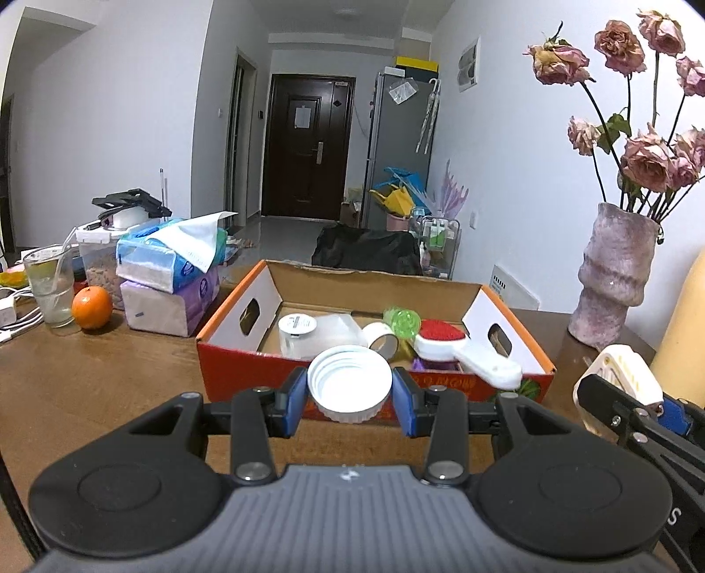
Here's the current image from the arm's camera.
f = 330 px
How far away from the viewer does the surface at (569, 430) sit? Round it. The surface at (569, 430) sits 7 centimetres from the camera.
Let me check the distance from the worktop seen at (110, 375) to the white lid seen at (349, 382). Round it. Measured point to point, the worktop seen at (110, 375) and the white lid seen at (349, 382) are 29 centimetres apart.
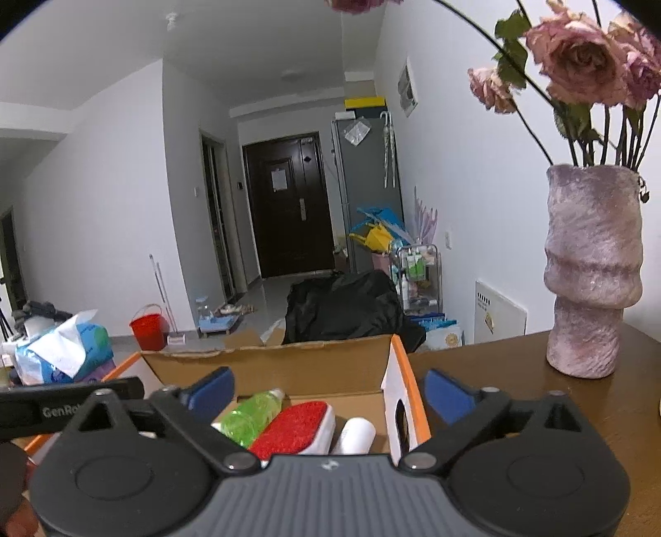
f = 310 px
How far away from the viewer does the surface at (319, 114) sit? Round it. The surface at (319, 114) sits 384 centimetres from the camera.
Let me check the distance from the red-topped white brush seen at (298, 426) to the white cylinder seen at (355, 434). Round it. Measured point to point, the red-topped white brush seen at (298, 426) and the white cylinder seen at (355, 434) are 5 centimetres apart.
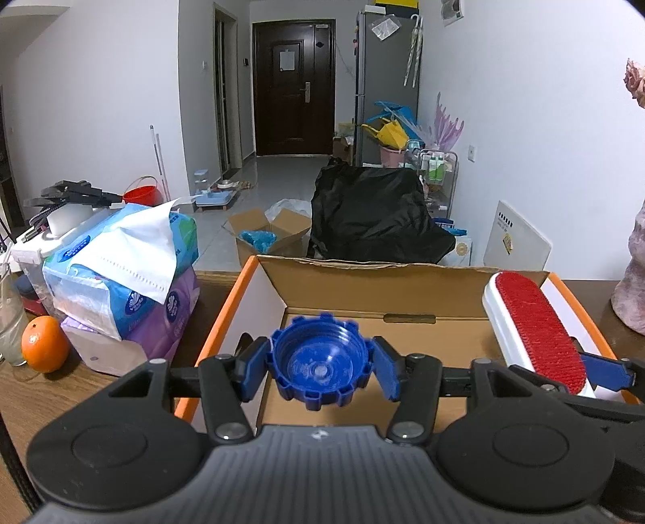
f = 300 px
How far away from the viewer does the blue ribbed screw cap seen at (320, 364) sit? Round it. The blue ribbed screw cap seen at (320, 364) sits 15 centimetres from the camera.
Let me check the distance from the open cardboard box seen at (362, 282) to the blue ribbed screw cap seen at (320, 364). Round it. Measured point to point, the open cardboard box seen at (362, 282) and the blue ribbed screw cap seen at (320, 364) are 15 centimetres apart.
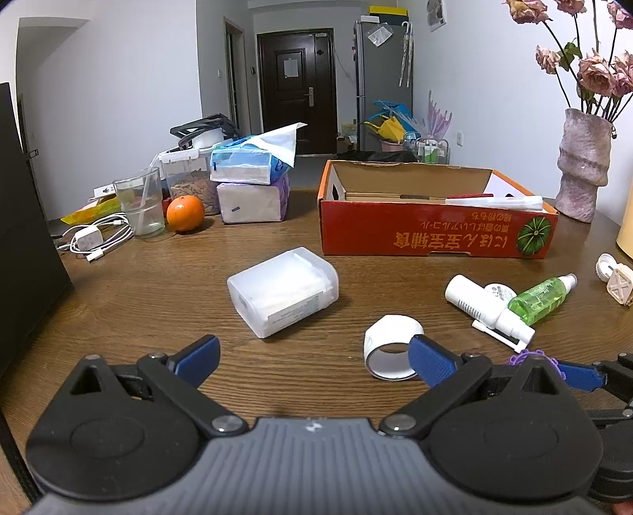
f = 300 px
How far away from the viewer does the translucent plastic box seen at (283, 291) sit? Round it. The translucent plastic box seen at (283, 291) sits 24 centimetres from the camera.
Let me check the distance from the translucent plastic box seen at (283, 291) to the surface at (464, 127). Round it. Measured point to point, the translucent plastic box seen at (283, 291) and the surface at (464, 127) are 179 centimetres apart.
